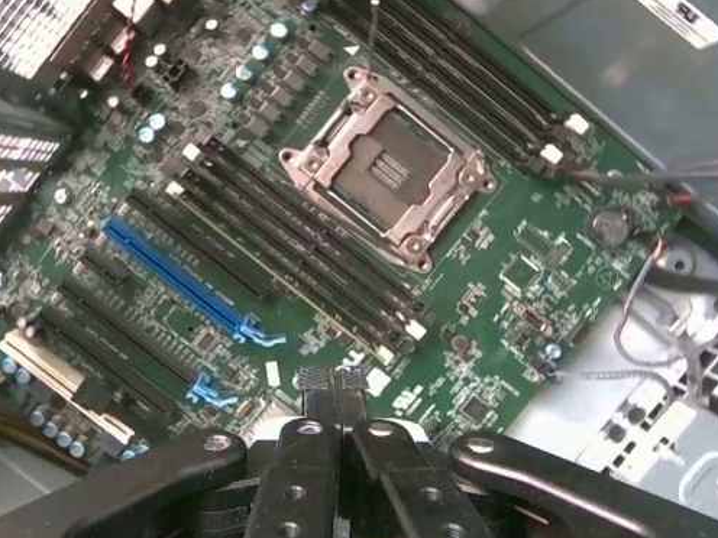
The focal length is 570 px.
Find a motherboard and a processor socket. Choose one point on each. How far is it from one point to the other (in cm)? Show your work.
Motherboard: pixel (304, 178), depth ≈ 30.7 cm
Processor socket: pixel (385, 168), depth ≈ 30.7 cm
Difference across the image ≈ 4.4 cm
Depth difference = 30.7 - 30.7 = 0.0 cm
Distance = sqrt(difference across the image^2 + depth difference^2) = sqrt(4.4^2 + 0.0^2) = 4.4 cm
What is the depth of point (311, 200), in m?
0.302
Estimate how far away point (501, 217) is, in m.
0.311
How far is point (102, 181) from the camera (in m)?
0.308
